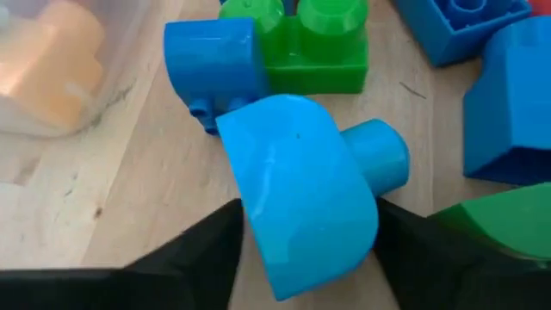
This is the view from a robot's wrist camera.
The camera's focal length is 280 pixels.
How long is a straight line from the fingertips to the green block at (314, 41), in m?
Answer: 0.07
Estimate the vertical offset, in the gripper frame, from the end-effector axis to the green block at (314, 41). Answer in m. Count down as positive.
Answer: -0.06
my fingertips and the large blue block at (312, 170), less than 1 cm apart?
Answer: nope
